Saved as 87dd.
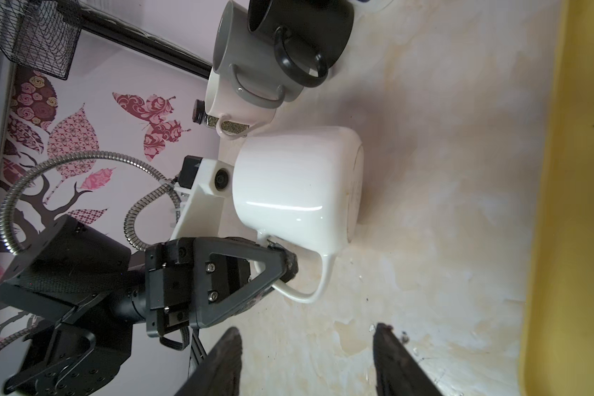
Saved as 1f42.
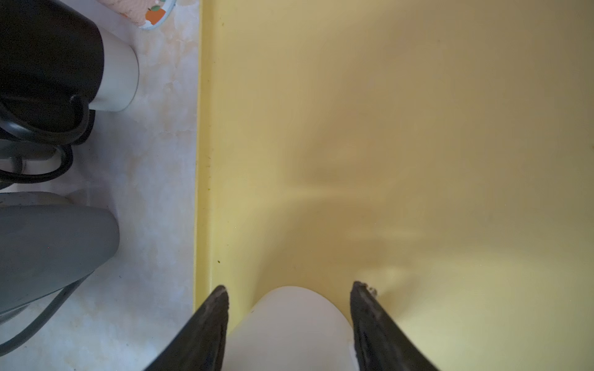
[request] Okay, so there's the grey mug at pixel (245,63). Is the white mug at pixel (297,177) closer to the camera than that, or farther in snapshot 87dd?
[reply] closer
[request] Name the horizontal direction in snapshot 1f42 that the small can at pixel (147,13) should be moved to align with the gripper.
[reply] right
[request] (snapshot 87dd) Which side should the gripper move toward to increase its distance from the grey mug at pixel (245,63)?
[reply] right
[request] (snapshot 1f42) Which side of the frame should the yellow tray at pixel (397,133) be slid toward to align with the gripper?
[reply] left
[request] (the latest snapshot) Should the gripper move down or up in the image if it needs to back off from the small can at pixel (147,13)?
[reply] down
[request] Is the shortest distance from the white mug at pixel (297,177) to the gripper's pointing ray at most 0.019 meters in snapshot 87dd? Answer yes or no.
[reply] no
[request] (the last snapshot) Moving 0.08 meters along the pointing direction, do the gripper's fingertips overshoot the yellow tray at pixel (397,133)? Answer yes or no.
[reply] yes
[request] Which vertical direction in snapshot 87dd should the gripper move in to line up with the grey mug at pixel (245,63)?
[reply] up
